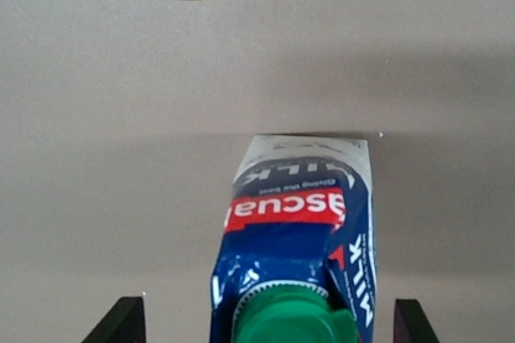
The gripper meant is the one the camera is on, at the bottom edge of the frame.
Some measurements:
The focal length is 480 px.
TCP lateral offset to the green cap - right by 0.9 cm
